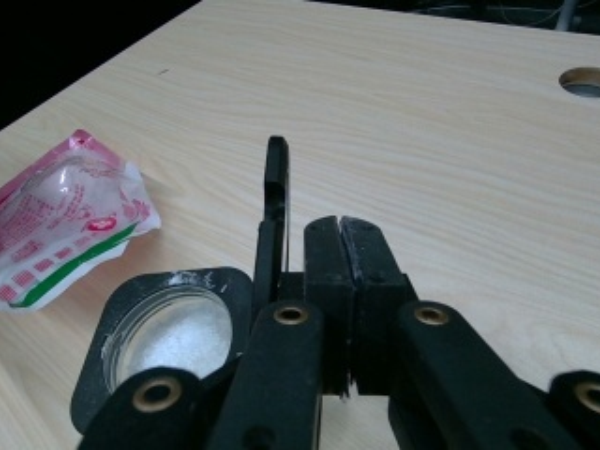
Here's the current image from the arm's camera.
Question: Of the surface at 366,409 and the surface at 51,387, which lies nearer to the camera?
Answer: The surface at 366,409, it seems.

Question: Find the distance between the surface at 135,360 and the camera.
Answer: Depth: 18.7cm.

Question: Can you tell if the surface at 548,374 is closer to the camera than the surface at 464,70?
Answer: yep

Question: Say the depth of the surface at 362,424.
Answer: It's about 21.6cm away.

